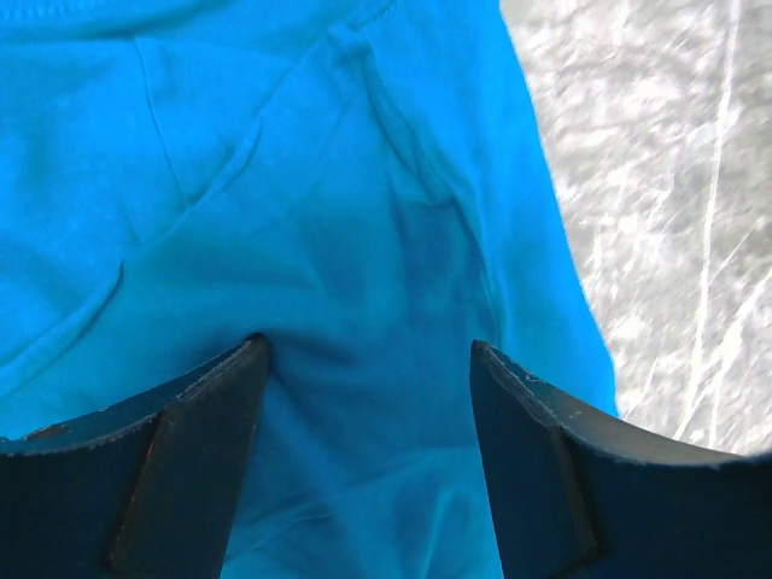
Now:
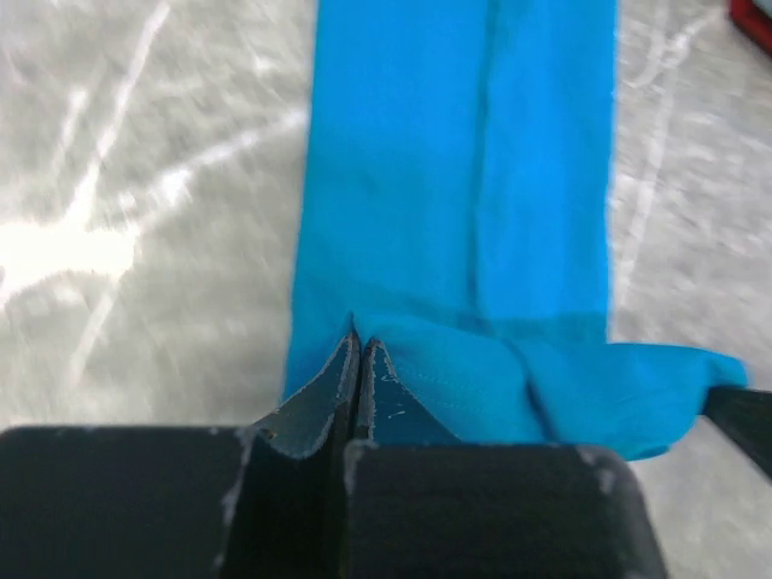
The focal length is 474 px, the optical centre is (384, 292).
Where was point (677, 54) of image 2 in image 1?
[725, 362]
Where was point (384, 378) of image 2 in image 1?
on the gripper
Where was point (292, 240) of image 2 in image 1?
out of view
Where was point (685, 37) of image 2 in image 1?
[737, 325]
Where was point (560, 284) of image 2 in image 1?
out of view
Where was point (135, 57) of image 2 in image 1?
out of view
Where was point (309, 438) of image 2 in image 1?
on the gripper
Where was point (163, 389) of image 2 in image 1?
out of view
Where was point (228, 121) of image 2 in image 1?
out of view
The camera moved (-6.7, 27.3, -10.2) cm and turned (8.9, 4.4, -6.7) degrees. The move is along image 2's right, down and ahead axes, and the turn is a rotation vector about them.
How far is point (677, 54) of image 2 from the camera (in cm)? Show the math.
Same point in image 1: (725, 362)
Lens distortion: small
Corrected for the turn = (725, 362) rotated by (-8.9, -4.4, 6.7) degrees = (671, 471)
Disparity in y = 471 − 54 = 417 px
Pixels from centre = 471 − 292 = 179 px
Depth = (focal length × move down − pixels from centre × move ahead) / disparity = (474 × 27.3 − 179 × (-10.2)) / 417 = (12940.2 − (-1825.8)) / 417 = 14766 / 417 = 35.4 cm
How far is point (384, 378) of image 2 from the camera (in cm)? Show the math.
Same point in image 1: it moves with the camera, so can't triangulate
Depth ≈ 10.6 cm
